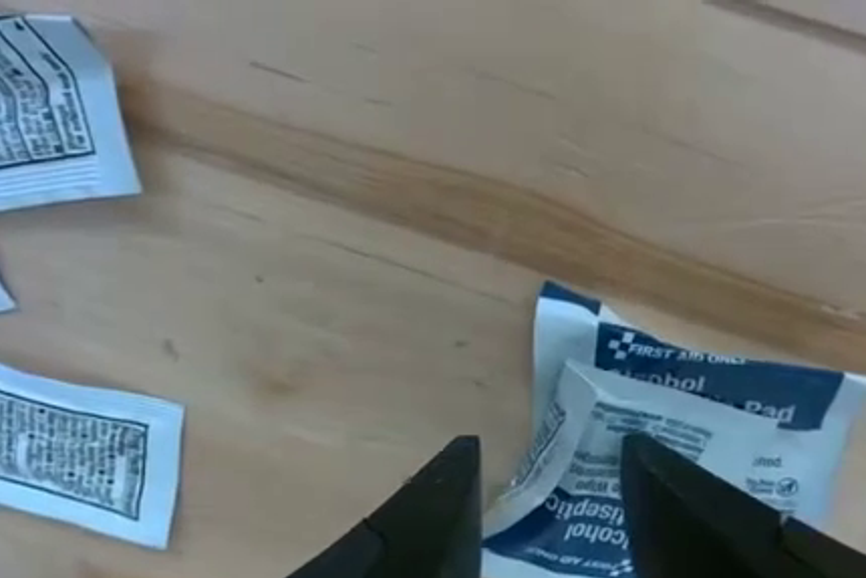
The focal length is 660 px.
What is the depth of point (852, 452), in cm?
11.0
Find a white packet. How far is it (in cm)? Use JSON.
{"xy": [57, 450], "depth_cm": 12.5}
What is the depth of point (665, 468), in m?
0.091
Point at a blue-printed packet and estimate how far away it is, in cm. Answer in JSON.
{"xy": [568, 564], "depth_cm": 12.2}
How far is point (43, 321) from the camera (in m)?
0.117
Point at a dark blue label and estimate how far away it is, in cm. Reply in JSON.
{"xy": [778, 391], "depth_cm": 10.7}
